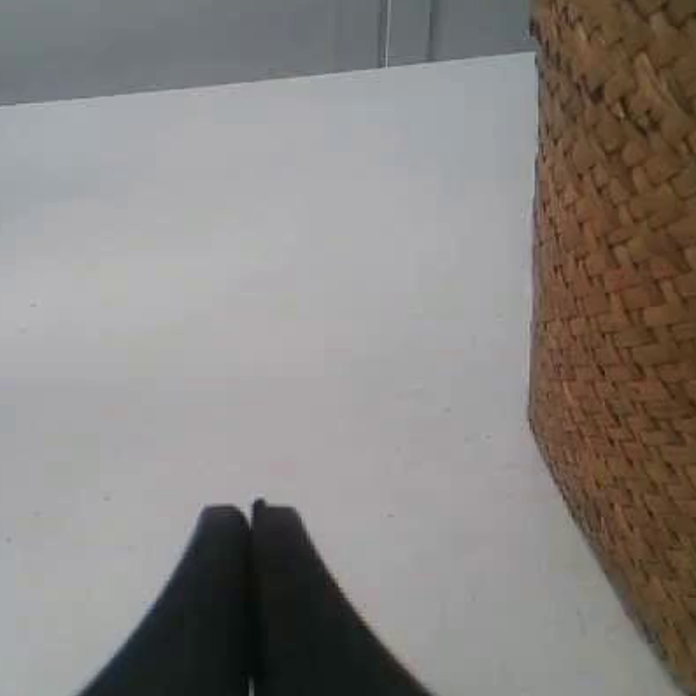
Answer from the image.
(1) Does the hand's line of travel pass the basket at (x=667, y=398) at a distance of 5 cm or less?
Solution: No.
(2) What advance is still needed to bring the fingertips level with the basket? Use a full sentence.
Solution: Only counting the approach direction, the basket is forward of the fingertip plane by 8.4 cm.
